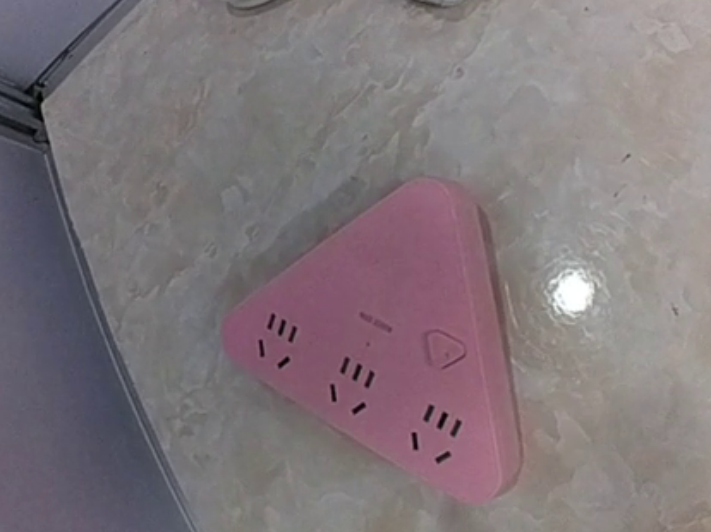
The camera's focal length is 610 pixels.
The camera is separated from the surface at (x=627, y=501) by 23.2 cm.
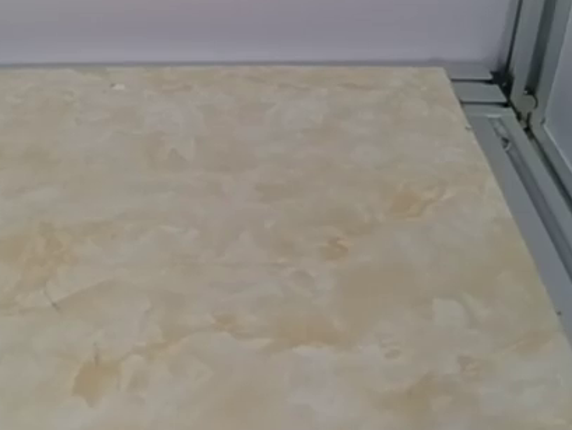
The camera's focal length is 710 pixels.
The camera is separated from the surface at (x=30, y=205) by 31.8 cm.
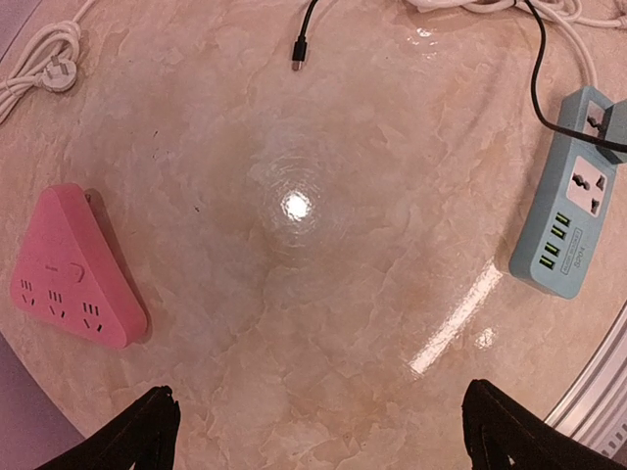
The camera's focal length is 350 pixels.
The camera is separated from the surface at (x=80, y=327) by 22.1 cm.
